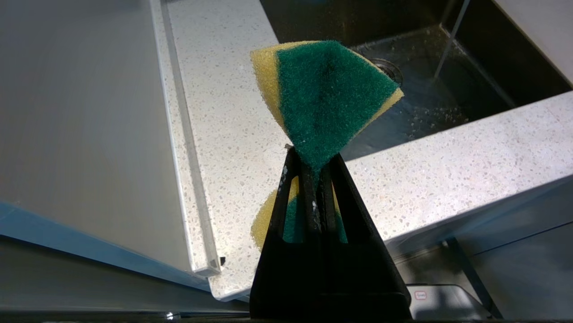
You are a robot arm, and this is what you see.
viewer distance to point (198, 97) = 40.2 cm.
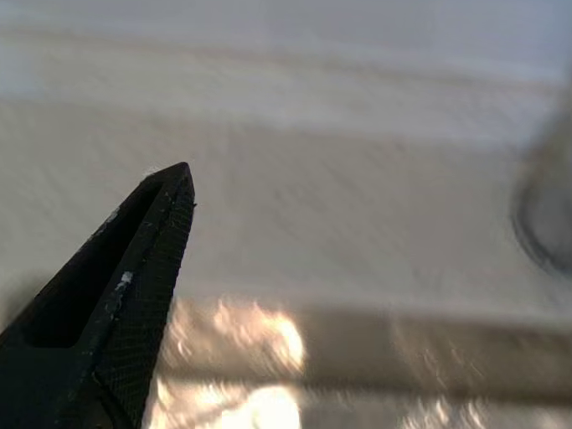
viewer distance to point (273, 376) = 23.6 cm.
